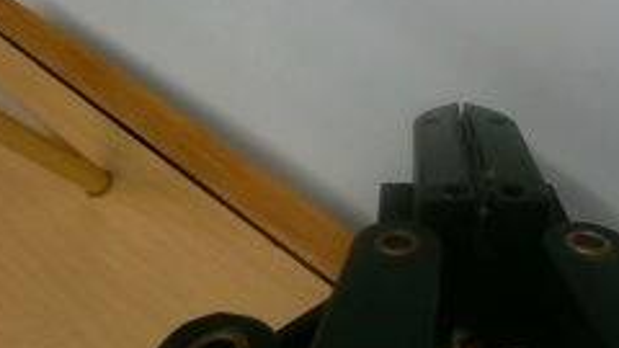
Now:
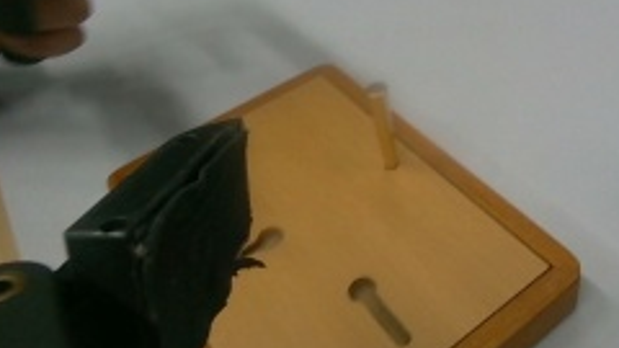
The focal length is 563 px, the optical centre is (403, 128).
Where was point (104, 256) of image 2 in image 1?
on the gripper
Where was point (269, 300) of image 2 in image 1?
out of view
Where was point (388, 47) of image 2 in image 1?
out of view
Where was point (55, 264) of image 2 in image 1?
out of view
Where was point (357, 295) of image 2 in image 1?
out of view
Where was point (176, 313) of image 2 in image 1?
on the gripper
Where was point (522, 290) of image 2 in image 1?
out of view
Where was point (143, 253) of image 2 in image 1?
on the gripper
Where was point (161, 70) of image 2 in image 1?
out of view
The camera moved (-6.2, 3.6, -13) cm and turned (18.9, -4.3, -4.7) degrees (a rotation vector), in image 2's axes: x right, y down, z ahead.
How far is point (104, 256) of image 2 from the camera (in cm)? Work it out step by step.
Same point in image 1: it moves with the camera, so can't triangulate
Estimated depth ≈ 6.2 cm
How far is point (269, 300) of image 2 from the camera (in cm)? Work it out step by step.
Same point in image 1: out of view, so can't triangulate
Estimated depth ≈ 19.2 cm
